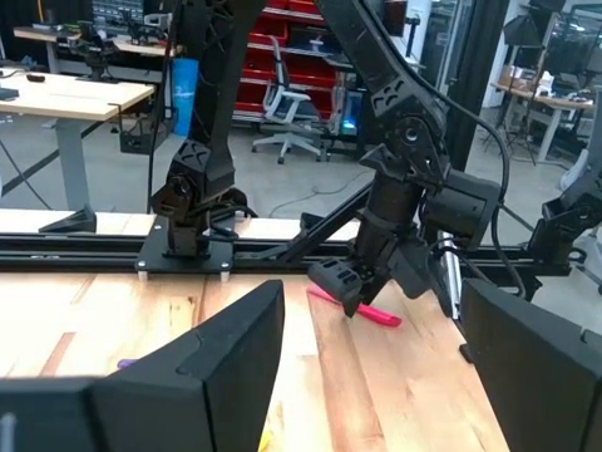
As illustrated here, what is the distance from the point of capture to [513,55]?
4.42m

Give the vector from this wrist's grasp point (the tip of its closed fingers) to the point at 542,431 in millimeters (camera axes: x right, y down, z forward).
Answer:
(22, 17, -40)

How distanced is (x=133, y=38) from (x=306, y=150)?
174.4 cm

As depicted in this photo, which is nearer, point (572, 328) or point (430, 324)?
point (572, 328)

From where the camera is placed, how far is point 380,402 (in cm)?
41.0

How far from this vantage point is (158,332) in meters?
0.48

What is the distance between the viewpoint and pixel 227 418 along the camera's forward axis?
6.7 cm

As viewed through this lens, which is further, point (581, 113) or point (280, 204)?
point (581, 113)

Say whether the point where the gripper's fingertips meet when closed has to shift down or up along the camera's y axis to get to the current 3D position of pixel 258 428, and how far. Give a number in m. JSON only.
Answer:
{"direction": "down", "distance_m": 0.022}

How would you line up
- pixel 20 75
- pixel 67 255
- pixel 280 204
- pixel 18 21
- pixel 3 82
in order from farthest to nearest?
1. pixel 18 21
2. pixel 280 204
3. pixel 20 75
4. pixel 3 82
5. pixel 67 255

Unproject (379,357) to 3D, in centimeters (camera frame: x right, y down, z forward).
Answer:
(9.3, 15.4, 46.8)

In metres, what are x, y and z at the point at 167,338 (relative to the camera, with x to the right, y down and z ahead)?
(-0.149, 0.127, 0.472)

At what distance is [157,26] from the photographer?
3493 mm

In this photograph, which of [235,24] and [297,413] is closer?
[297,413]

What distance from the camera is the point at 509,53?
4.44m

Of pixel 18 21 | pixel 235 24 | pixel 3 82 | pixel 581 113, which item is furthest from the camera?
pixel 581 113

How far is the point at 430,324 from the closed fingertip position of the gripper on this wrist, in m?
0.46

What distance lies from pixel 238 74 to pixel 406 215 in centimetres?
25.4

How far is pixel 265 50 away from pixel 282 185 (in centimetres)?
143.7

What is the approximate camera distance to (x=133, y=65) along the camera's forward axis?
3.38 metres

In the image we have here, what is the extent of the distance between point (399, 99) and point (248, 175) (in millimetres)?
3051

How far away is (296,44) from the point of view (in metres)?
3.82

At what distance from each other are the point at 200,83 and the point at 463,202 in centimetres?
32.4

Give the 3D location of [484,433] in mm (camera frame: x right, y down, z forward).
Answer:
(183, 207, 384)

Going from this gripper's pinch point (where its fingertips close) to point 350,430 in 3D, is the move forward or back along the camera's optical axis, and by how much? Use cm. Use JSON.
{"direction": "forward", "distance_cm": 27.2}

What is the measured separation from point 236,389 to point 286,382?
381mm

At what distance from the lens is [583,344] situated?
64 mm
